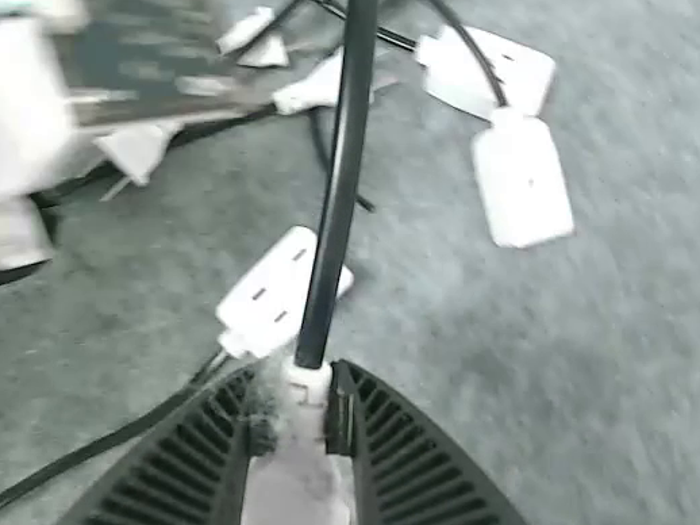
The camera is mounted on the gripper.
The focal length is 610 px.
camera range to the grey carpet @ (604, 403): 27.6 centimeters
the white two-prong plug @ (295, 490) camera range: 12.5 centimeters
direct distance the white two-prong plug @ (295, 490)–the grey carpet @ (604, 403): 19.5 centimeters
depth of the spot at (662, 213): 29.9 centimeters
the spot at (441, 169) depth estimate: 28.5 centimeters
deeper object, the spot at (596, 110) vs the white outlet socket @ (273, 295): the spot at (596, 110)
distance the white outlet socket @ (273, 295) to the spot at (323, 19): 13.6 centimeters
Euclidean the spot at (306, 364)–the spot at (662, 213): 23.9 centimeters
